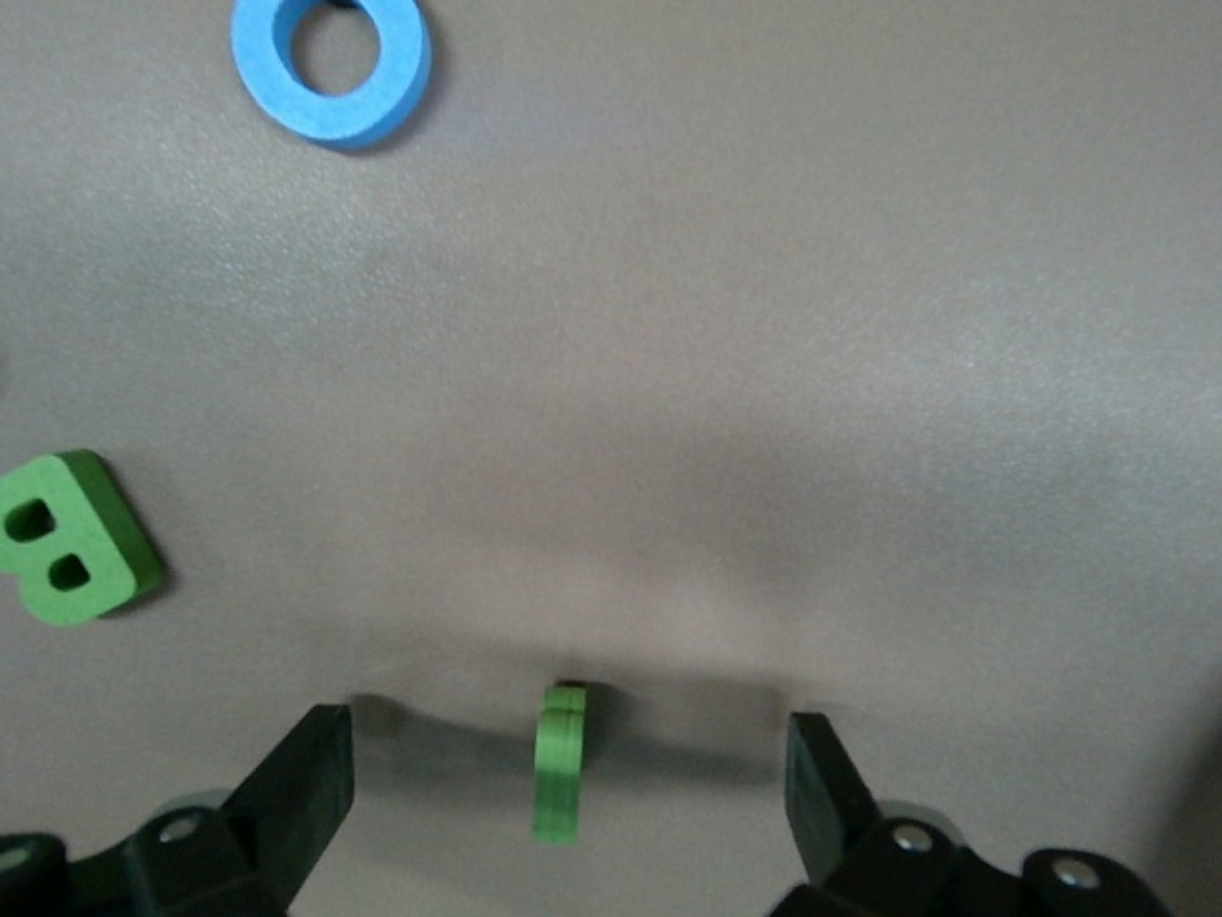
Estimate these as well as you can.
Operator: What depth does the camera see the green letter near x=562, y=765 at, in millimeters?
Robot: roughly 130 millimeters
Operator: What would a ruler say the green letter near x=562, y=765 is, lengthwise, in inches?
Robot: roughly 1.1 inches
